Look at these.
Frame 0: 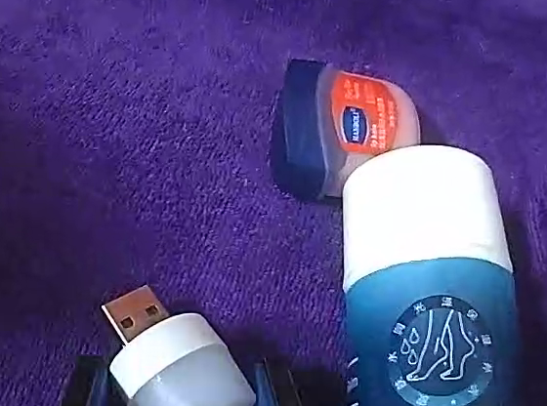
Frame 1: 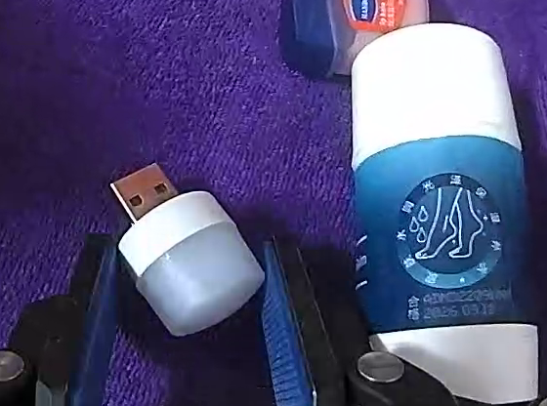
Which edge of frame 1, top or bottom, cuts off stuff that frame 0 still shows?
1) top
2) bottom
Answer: 1) top
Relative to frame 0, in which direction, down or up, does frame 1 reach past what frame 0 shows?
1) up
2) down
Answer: 2) down
